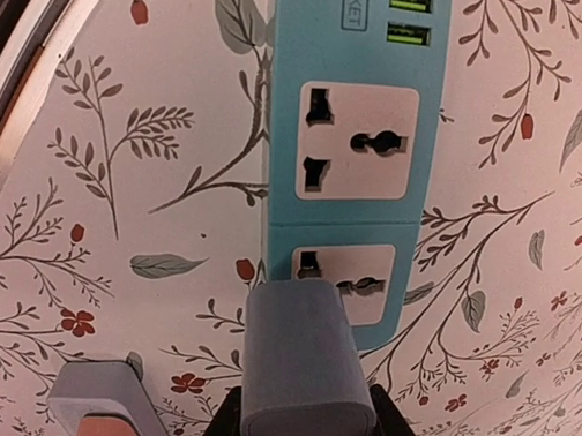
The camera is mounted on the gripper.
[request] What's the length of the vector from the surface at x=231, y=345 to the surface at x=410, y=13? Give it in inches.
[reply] 6.0
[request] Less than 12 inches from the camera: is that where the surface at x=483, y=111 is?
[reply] Yes
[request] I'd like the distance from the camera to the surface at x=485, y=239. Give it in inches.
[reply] 6.5
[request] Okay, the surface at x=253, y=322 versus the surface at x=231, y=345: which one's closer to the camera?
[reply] surface at x=253, y=322
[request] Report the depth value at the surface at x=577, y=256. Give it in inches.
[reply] 7.1
